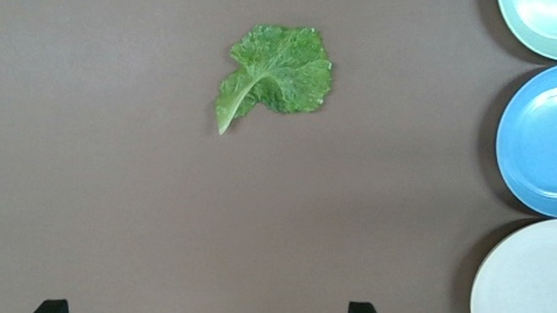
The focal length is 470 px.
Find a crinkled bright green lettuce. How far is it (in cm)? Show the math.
Location: (284, 72)
Edge pixels: (221, 84), (327, 57)
Size in pixels = √((327 - 221)² + (84 - 57)²) = 109 px
Real size ≈ 13.9 cm
Depth = focal length · real size / size in pixels = 470 · 13.9 / 109 = 59.9 cm
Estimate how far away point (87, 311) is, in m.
0.659
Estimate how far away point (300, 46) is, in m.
0.591
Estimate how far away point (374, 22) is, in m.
0.597
